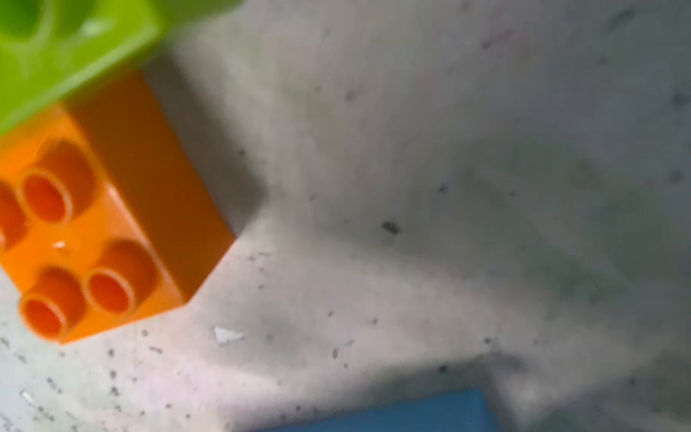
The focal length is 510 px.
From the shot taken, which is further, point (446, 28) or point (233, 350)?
point (233, 350)

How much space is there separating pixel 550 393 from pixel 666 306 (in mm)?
25

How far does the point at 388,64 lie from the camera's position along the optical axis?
0.076 metres

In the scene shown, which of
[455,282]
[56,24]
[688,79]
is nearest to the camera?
[56,24]

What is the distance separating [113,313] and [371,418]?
5.5 cm

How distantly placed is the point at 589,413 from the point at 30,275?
0.331 ft

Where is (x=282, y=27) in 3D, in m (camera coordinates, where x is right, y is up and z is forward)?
(-0.010, 0.027, 0.077)

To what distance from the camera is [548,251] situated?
8.3cm

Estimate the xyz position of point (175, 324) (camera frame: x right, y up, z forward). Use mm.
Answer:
(-37, -22, 111)

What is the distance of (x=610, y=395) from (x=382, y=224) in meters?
0.049

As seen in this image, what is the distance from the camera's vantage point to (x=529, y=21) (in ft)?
0.227

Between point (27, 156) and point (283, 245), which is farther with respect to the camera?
point (283, 245)

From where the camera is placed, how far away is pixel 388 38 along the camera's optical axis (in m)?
0.074

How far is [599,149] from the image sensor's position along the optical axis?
7.5 cm

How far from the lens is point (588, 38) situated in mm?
68

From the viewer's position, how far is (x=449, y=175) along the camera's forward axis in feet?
0.267

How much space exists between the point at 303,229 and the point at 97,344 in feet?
0.208

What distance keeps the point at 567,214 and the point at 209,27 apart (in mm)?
62

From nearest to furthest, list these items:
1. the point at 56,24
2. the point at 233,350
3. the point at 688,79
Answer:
the point at 56,24
the point at 688,79
the point at 233,350

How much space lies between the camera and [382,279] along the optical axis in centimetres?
9.3

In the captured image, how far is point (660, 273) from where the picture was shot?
0.081 meters

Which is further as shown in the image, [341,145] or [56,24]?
[341,145]

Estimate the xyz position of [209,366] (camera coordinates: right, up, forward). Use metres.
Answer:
(-0.030, -0.031, 0.114)
